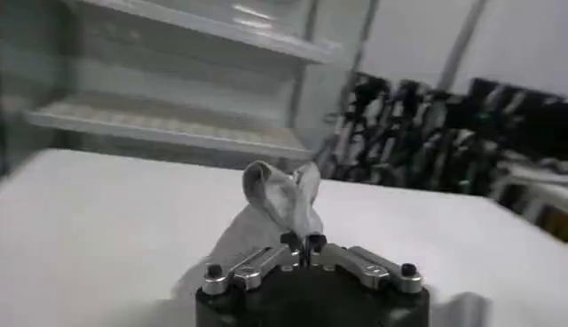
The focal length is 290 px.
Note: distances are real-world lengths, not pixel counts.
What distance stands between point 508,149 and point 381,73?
90.7 centimetres

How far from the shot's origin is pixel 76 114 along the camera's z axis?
92.4 cm

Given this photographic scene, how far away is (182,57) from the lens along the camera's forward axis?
1.213 meters

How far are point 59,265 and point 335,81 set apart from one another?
1.250 metres

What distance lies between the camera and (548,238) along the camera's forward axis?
75.6cm

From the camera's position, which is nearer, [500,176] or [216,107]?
[216,107]

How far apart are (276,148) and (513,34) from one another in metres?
1.876

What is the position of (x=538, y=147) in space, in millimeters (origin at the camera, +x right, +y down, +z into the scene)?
(1386, -106, 1589)

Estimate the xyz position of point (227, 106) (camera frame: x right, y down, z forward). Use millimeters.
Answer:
(-263, -280, 1344)

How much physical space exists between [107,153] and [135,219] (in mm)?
990

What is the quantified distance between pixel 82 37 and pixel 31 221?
3.313 feet

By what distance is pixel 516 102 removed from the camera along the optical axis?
1.674 metres

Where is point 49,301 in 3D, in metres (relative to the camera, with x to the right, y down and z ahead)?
(-0.232, 0.132, 0.286)

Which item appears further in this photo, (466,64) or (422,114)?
(466,64)

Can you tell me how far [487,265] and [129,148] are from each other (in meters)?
1.308

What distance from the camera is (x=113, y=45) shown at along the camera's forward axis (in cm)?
113.2

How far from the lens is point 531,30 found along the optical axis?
1896 millimetres

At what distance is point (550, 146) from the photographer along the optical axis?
160.1 cm

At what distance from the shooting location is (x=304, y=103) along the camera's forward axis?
1406 mm

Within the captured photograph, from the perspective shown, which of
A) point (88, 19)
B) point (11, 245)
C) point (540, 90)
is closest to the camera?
point (11, 245)

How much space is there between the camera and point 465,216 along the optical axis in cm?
75.2

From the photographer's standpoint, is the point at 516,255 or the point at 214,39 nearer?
the point at 516,255

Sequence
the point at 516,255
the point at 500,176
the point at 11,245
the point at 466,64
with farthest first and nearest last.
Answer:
the point at 466,64
the point at 500,176
the point at 516,255
the point at 11,245
